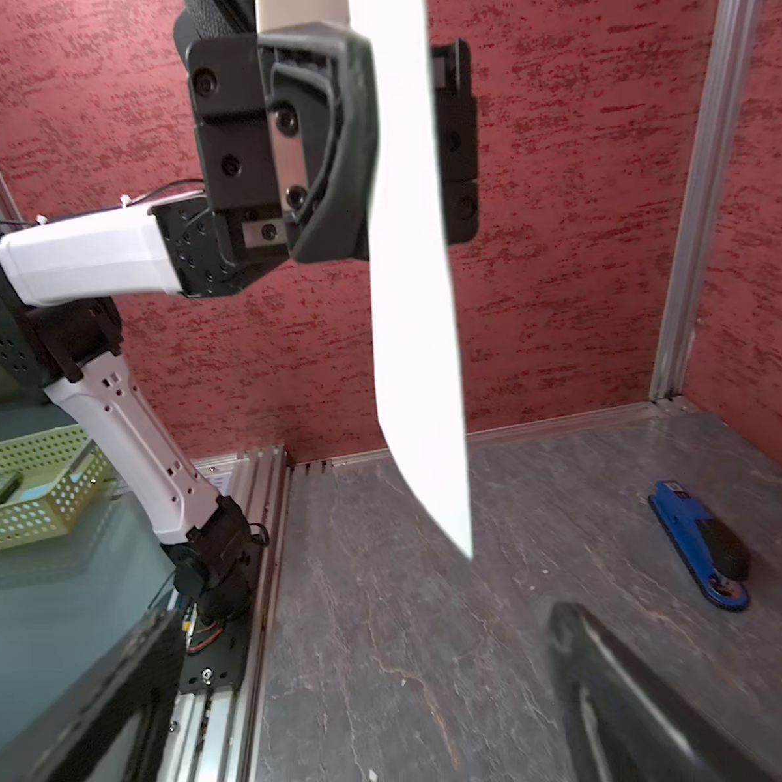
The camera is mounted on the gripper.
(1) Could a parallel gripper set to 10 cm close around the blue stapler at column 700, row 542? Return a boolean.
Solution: true
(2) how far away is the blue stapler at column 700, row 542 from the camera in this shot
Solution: About 19.3 in.
